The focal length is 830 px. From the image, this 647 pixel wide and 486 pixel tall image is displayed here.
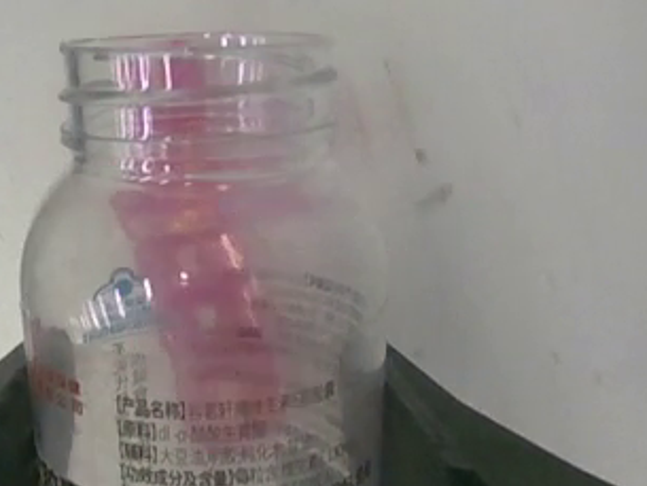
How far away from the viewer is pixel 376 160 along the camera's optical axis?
1.003ft

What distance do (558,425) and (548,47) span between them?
0.441 feet

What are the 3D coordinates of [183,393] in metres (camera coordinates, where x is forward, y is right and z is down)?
(0.095, -0.016, 0.018)

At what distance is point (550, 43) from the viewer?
0.31 m

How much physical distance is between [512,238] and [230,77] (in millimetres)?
226

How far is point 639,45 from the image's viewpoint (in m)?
0.31

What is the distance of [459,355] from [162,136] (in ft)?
0.74

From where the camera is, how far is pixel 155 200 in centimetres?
9.3

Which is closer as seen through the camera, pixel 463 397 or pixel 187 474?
pixel 187 474

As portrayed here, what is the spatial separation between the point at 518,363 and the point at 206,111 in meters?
0.23

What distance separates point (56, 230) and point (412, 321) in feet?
0.71

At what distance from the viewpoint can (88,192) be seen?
9.7 centimetres

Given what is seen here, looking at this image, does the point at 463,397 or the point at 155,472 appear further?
the point at 463,397

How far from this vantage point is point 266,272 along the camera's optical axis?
0.311ft

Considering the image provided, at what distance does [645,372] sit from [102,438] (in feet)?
0.81

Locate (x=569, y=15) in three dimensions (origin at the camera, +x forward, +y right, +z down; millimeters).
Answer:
(308, 87, -81)

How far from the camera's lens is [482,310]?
30.3cm

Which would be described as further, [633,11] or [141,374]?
[633,11]

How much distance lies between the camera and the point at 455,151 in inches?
12.04

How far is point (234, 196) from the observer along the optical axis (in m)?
0.09

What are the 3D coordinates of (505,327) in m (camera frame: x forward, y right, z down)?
(0.303, 0.064, 0.030)
